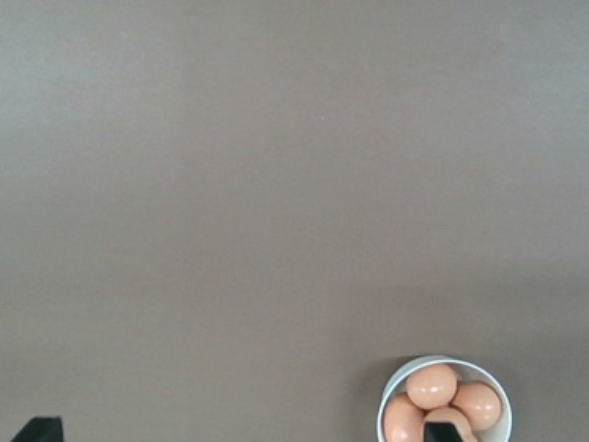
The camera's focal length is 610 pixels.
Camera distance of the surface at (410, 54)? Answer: Maybe 53.5 centimeters.
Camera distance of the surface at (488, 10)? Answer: Maybe 53.1 centimeters.
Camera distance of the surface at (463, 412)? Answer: Maybe 52.6 centimeters.
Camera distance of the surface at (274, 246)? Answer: Maybe 55.4 centimeters.
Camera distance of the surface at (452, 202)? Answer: Maybe 55.1 centimeters.
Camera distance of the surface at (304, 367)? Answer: Maybe 56.9 centimeters.
